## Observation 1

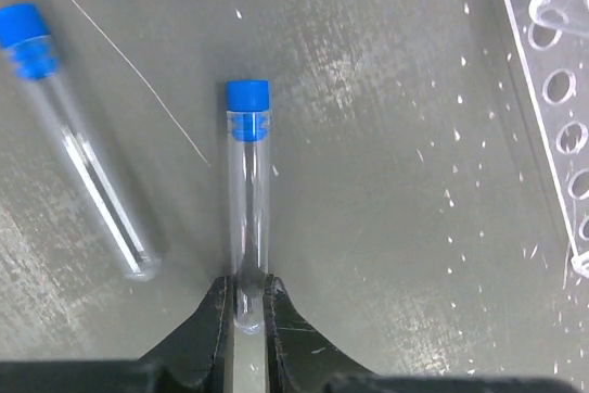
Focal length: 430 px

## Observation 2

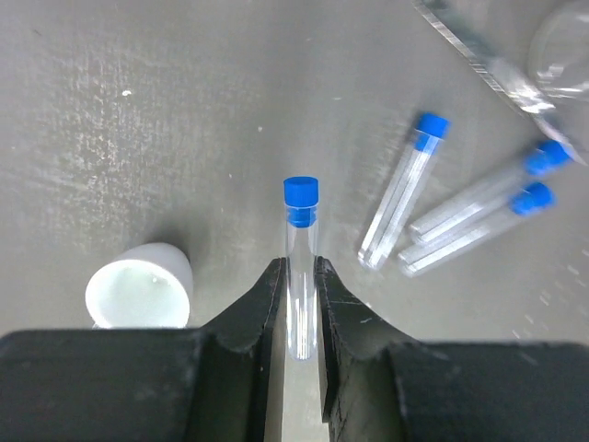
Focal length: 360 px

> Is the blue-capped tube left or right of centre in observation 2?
right
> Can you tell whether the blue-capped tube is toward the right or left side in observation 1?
left
